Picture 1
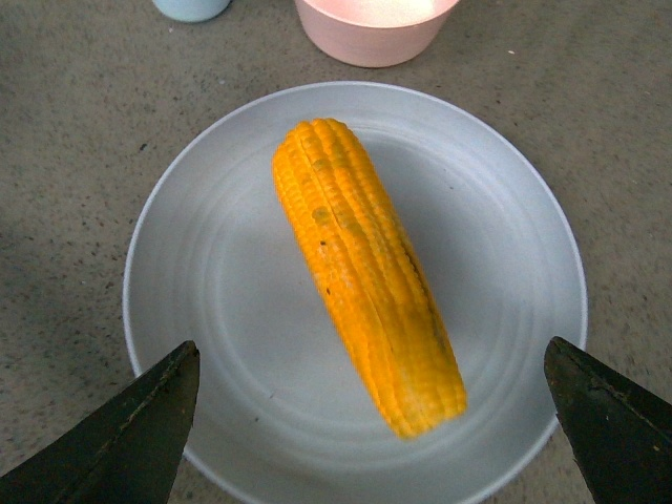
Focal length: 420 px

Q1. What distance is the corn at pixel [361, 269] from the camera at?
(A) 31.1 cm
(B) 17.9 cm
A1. B

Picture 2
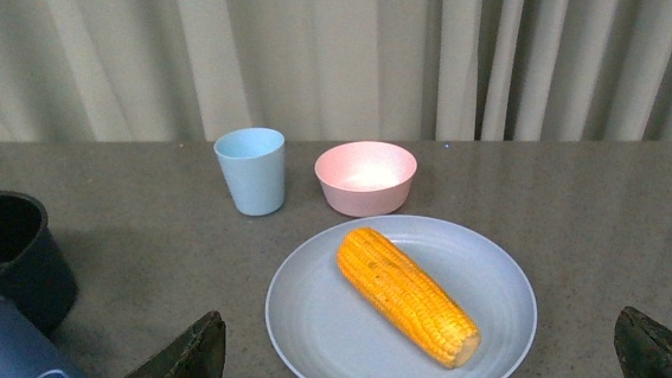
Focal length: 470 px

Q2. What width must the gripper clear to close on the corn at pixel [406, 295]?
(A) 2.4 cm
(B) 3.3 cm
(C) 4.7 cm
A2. C

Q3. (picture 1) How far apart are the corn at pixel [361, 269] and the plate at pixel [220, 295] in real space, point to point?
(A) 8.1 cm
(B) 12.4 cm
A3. A

